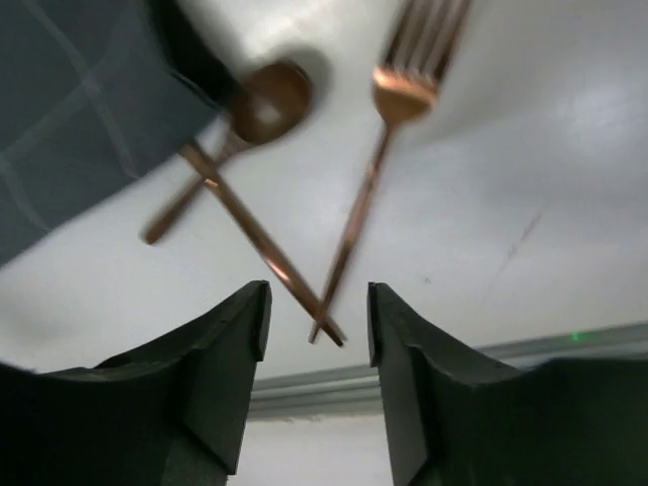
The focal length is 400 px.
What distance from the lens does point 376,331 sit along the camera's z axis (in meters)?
0.135

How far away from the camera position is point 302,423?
1.128ft

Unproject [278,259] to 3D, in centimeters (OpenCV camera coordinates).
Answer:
(-3.3, 1.2, 24.3)

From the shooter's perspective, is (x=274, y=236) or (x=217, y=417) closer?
(x=217, y=417)

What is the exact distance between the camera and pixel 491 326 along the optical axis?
23.6 cm

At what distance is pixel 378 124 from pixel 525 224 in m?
0.087

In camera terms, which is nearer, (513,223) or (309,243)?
(513,223)

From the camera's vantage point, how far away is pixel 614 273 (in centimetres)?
19.6

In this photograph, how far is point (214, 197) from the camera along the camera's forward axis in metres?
0.230

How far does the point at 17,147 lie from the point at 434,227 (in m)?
0.249

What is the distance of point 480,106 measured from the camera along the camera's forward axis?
16.6 centimetres

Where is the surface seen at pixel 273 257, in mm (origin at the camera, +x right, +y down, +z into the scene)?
(-36, 11, 242)

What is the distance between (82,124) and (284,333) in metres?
0.180

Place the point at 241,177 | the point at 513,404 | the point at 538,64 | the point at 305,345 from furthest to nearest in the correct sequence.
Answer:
the point at 305,345, the point at 241,177, the point at 538,64, the point at 513,404

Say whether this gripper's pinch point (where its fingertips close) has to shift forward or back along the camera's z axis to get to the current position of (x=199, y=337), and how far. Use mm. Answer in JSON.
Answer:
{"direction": "back", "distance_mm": 58}

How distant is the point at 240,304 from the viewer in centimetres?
11.8

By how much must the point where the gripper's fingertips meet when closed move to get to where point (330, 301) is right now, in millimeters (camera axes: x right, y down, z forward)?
(4, 20, 104)

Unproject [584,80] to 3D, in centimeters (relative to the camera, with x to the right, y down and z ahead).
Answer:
(9.7, -6.2, 15.2)

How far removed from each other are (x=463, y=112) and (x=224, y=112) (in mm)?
105

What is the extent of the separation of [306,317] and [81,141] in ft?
0.560

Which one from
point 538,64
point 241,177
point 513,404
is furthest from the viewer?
point 241,177

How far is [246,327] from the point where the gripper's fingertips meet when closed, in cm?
3.6

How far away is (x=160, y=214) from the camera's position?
24.8 centimetres

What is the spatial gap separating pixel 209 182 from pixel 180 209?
0.100 ft

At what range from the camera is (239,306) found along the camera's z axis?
0.378 ft

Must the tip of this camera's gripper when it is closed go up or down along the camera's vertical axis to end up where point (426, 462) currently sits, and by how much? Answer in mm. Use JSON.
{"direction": "down", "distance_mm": 19}

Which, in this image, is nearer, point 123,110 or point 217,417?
point 217,417
